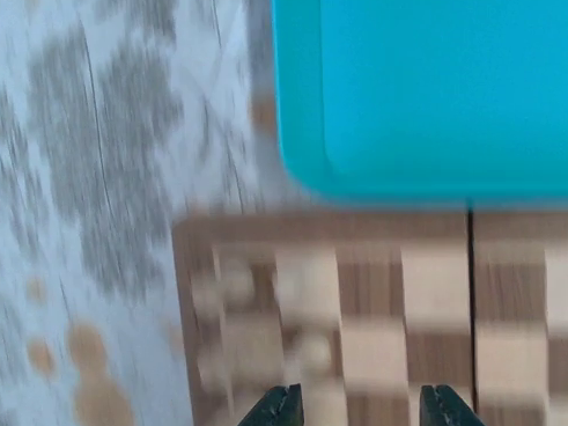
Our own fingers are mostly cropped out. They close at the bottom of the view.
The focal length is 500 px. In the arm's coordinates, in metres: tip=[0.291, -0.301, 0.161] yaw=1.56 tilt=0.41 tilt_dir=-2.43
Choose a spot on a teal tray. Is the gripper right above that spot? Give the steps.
Teal tray: pixel (482, 70)
Going straight down, the gripper lands at: (442, 275)
Offset right in the image ≈ 0.015 m
Offset up in the image ≈ 0.086 m
Image right, in the arm's axes = (cos(yaw), sin(yaw)) = (cos(1.56), sin(1.56)) = (0.011, 1.000)
Image up, in the arm's axes = (-sin(yaw), cos(yaw)) = (-1.000, 0.011)
Move = offset right * image right + offset up * image up = 0.015 * (0.011, 1.000) + 0.086 * (-1.000, 0.011) = (-0.086, 0.016) m
Goal = tip + move = (0.291, -0.301) + (-0.086, 0.016) = (0.205, -0.285) m
Length of the move = sqrt((-0.086)^2 + 0.016^2) = 0.087 m
Lined up (within 0.02 m)? 0.087 >= 0.02, so no
